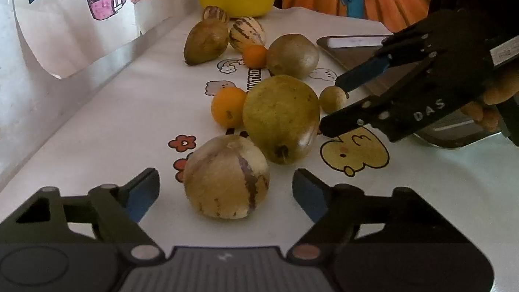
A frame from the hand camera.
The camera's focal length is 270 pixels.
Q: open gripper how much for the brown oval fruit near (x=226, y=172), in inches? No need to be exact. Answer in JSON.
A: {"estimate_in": 2}
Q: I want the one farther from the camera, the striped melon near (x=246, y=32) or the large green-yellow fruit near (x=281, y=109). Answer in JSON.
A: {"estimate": "striped melon"}
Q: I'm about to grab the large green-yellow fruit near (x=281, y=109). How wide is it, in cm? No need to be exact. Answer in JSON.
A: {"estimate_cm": 5}
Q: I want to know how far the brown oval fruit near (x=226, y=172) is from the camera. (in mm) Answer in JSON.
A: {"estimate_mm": 130}
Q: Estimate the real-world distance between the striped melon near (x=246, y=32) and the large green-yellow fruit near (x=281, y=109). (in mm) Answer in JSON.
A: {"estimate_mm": 216}
